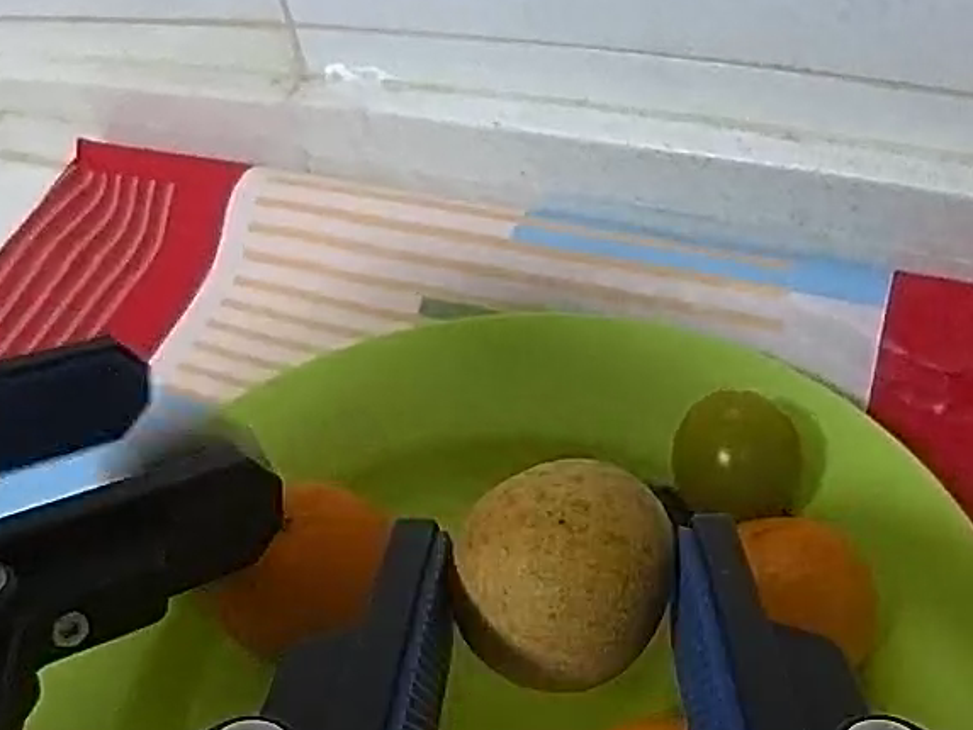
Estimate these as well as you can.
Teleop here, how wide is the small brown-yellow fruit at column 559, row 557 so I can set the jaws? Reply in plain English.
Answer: Roughly 2.3 cm.
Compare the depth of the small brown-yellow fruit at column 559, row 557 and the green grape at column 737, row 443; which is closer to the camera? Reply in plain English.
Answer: the small brown-yellow fruit
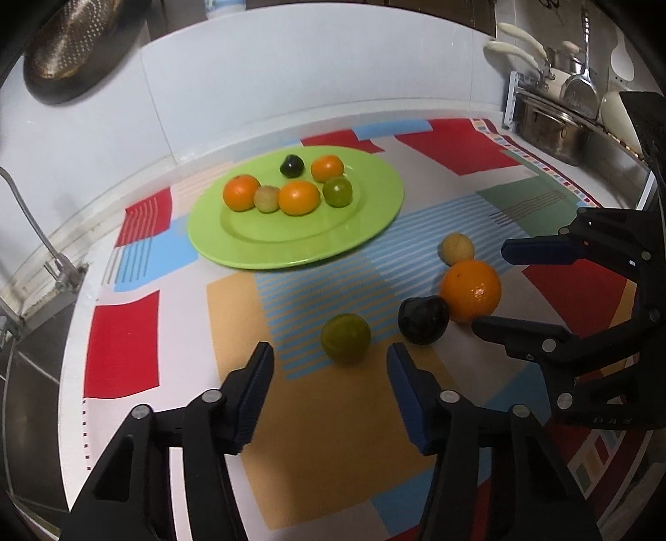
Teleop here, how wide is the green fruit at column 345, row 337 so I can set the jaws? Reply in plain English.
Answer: Roughly 2.7 cm.
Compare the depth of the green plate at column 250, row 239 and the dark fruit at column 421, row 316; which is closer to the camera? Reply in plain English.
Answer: the dark fruit
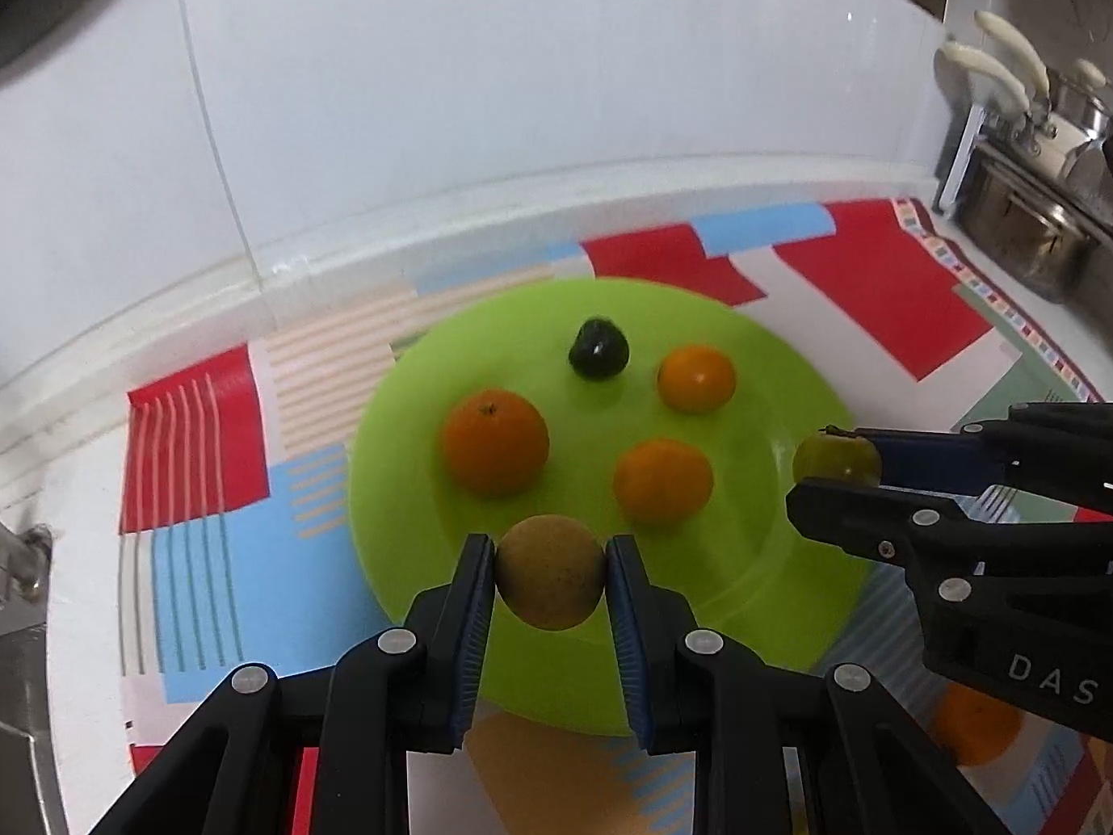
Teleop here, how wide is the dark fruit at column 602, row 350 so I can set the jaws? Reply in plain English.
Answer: Roughly 2.7 cm.
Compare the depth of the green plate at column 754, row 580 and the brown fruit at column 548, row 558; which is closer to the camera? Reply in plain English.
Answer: the brown fruit
